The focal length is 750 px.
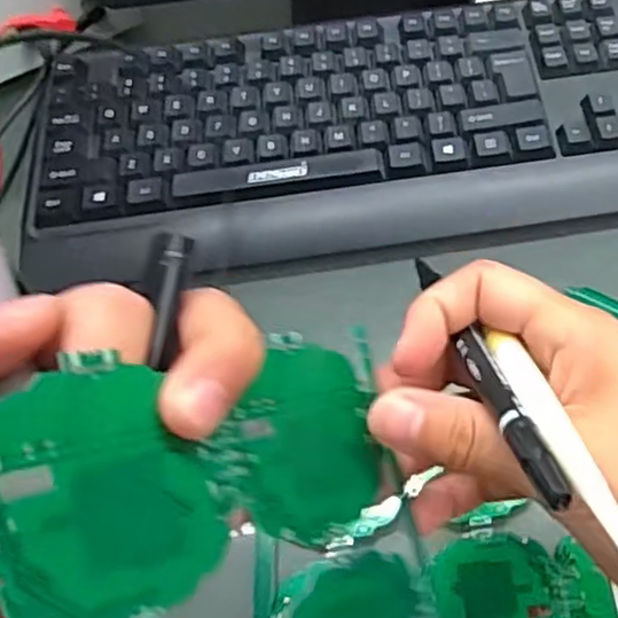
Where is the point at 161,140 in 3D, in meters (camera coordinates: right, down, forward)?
(-0.080, -0.097, 0.444)

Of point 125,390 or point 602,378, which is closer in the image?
point 125,390

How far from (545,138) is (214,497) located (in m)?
0.30

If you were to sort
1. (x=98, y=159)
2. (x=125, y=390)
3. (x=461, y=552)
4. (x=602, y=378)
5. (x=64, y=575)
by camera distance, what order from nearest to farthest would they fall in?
(x=64, y=575)
(x=125, y=390)
(x=602, y=378)
(x=461, y=552)
(x=98, y=159)

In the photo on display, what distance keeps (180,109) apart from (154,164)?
39mm

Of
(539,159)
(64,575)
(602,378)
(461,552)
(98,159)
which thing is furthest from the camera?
(98,159)

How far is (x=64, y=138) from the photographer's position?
1.498 feet

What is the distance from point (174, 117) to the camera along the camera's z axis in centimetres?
44.9

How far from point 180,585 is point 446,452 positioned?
77 millimetres

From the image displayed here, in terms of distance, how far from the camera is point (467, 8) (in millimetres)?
448

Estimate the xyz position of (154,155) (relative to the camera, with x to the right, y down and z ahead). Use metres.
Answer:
(-0.083, -0.087, 0.440)

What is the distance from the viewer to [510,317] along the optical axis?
0.23 metres

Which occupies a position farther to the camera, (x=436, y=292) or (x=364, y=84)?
(x=364, y=84)

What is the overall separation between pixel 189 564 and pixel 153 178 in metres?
0.29

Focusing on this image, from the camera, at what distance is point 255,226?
0.41 meters

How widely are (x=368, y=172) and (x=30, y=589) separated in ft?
0.98

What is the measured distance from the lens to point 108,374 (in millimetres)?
177

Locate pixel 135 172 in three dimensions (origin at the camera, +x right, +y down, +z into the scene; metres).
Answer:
(-0.091, -0.077, 0.437)

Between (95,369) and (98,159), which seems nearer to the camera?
(95,369)

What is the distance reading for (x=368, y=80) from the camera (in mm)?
433

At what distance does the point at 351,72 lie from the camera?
43.9cm

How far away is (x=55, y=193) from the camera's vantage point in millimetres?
438

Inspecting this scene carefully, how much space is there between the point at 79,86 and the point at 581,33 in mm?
304
